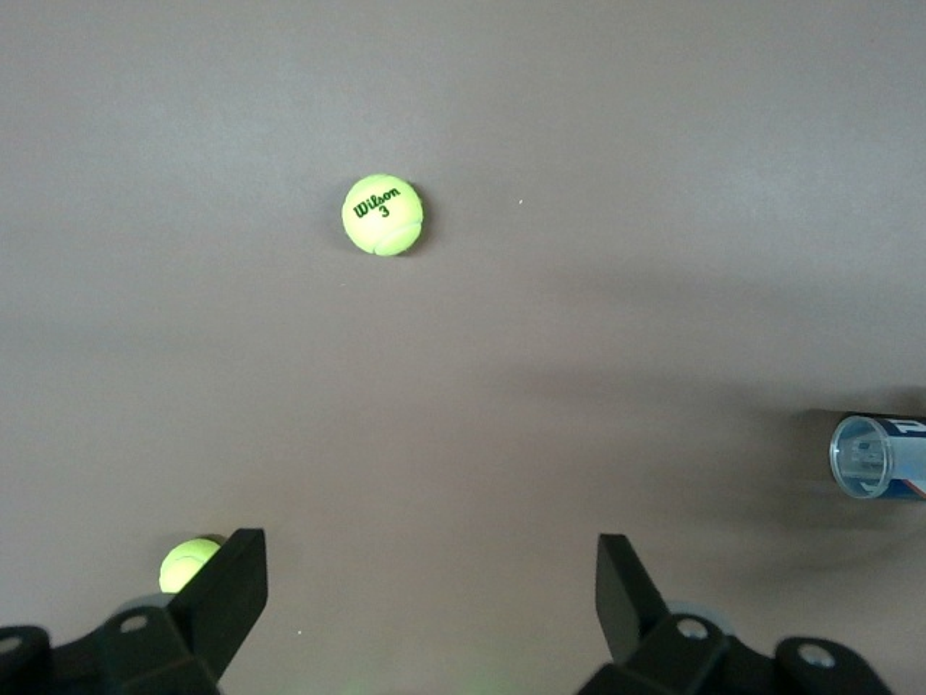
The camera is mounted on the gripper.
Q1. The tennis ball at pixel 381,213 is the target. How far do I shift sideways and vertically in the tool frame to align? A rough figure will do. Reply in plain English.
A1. Aligning the claw with the tennis ball at pixel 381,213 in the gripper frame takes 0.06 meters to the left and 0.15 meters up.

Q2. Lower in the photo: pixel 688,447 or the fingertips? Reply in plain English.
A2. The fingertips are lower in the photo.

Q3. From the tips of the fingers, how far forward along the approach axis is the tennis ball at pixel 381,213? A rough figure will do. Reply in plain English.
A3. The gripper's remaining advance to be level with the tennis ball at pixel 381,213 is 0.31 meters.

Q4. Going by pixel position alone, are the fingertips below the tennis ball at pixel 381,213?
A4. Yes.

